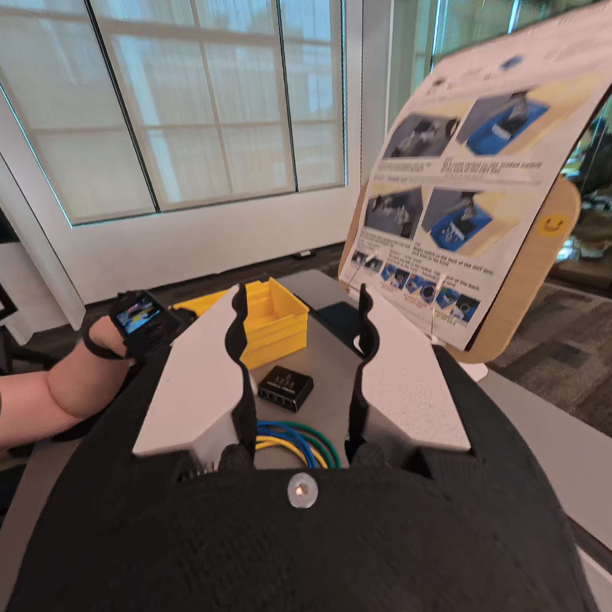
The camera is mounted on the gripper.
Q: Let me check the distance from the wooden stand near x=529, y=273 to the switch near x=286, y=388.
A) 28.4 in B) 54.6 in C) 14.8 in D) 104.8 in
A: C) 14.8 in
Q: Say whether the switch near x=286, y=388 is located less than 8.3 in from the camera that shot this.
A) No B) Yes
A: A) No
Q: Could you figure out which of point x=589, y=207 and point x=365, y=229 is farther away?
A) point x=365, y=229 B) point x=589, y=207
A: B) point x=589, y=207
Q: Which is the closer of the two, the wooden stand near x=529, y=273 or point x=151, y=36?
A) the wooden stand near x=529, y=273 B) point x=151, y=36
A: A) the wooden stand near x=529, y=273
